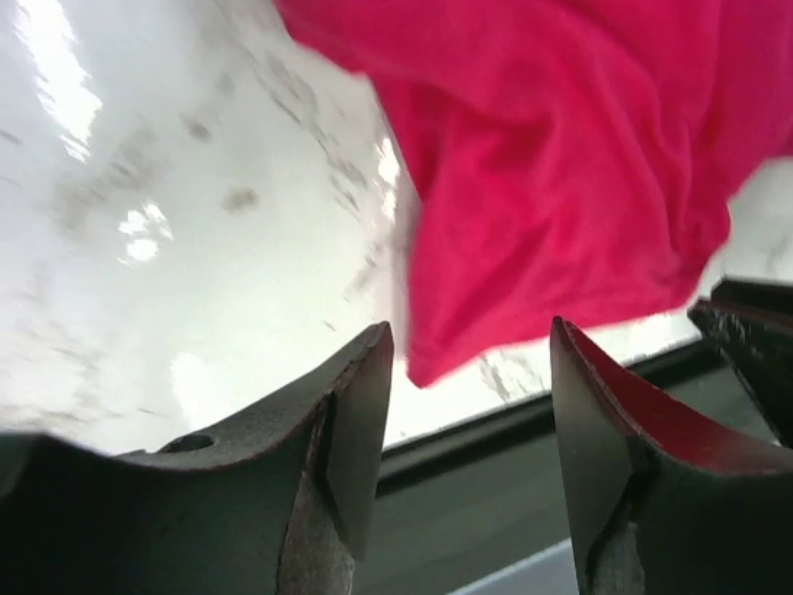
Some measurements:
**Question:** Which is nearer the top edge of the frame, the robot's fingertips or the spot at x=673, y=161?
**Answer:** the spot at x=673, y=161

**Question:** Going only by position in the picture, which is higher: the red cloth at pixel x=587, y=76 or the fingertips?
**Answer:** the red cloth at pixel x=587, y=76

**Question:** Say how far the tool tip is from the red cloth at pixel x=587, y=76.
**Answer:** 9.8 cm

